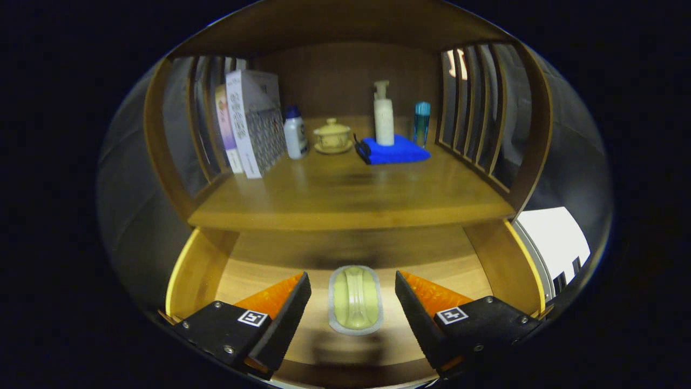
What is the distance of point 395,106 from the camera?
39.8cm

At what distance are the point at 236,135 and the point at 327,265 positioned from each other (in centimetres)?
30.4

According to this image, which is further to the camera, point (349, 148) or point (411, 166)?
point (349, 148)

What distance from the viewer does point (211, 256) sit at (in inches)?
9.03

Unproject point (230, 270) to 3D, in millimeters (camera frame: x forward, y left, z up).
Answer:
(259, 231, -152)

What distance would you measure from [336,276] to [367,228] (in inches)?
4.54

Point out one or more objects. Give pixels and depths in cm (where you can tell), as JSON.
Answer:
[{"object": "pump bottle", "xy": [384, 115], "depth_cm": 34.4}, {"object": "teal bottle", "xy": [421, 123], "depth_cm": 34.4}, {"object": "blue cap", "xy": [292, 112], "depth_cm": 29.6}, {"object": "small lidded bowl", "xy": [332, 135], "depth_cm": 33.5}, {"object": "wooden drawer", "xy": [205, 270]}, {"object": "blue cloth", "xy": [397, 149], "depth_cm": 34.2}]

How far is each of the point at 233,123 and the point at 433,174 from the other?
0.37 meters

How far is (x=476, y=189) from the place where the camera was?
245 mm

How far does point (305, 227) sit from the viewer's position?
208 millimetres

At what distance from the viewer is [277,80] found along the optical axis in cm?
33.5

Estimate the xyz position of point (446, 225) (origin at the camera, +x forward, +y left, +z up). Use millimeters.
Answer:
(205, -125, -36)

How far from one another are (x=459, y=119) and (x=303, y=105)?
0.40 m

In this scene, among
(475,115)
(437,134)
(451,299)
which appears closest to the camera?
(451,299)

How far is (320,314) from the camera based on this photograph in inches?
8.10

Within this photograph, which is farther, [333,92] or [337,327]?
[333,92]

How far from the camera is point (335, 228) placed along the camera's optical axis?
0.21 m

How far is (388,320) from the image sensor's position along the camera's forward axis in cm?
19.1
